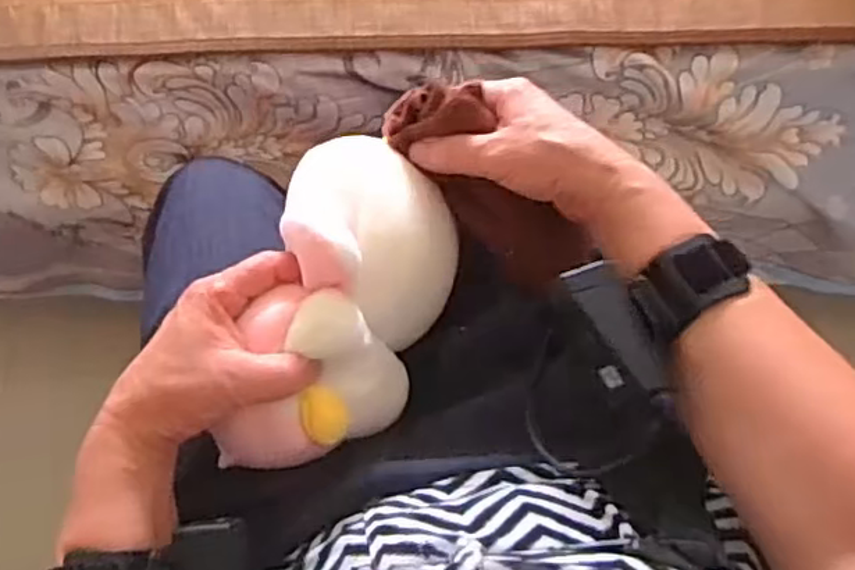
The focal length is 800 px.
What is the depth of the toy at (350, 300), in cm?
45.8
